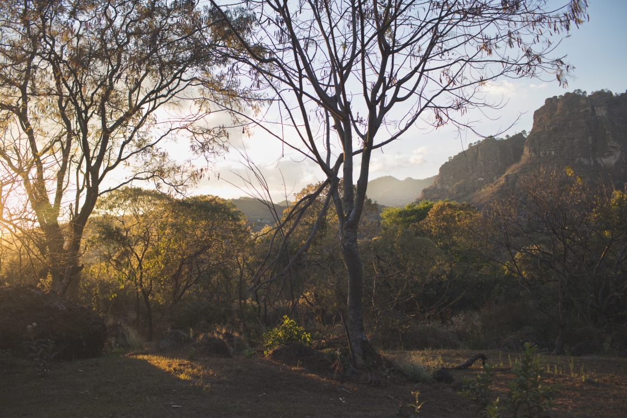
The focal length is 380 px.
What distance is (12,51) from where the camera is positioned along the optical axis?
9.60 m

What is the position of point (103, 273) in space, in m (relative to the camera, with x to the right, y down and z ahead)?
(-9.04, 2.77, 16.12)

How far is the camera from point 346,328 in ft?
17.5

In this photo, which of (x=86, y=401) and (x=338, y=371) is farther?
(x=338, y=371)

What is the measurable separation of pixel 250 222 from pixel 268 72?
1603 centimetres

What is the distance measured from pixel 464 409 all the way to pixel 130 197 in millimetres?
14726

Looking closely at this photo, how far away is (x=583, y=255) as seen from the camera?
1050 cm

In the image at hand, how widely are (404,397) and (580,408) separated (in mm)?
2044

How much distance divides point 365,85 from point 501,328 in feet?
39.1

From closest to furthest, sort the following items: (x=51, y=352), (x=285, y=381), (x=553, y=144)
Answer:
(x=285, y=381)
(x=51, y=352)
(x=553, y=144)

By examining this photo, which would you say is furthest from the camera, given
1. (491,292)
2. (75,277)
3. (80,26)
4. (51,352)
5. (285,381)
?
(491,292)

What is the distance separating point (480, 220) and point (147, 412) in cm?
1335

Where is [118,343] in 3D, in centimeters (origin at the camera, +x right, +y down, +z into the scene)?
(-473, 327, 909)

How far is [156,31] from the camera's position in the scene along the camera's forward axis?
586 cm

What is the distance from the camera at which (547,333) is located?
12.8m

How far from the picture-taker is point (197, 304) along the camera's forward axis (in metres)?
16.6

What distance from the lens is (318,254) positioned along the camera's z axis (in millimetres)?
14609

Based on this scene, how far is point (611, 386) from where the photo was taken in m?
5.31

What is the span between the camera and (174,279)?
15133 millimetres

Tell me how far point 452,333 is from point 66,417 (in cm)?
1181

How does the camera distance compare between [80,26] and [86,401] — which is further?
[80,26]

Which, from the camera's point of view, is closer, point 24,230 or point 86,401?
point 86,401

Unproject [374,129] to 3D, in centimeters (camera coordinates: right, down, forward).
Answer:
(100, -130, 612)
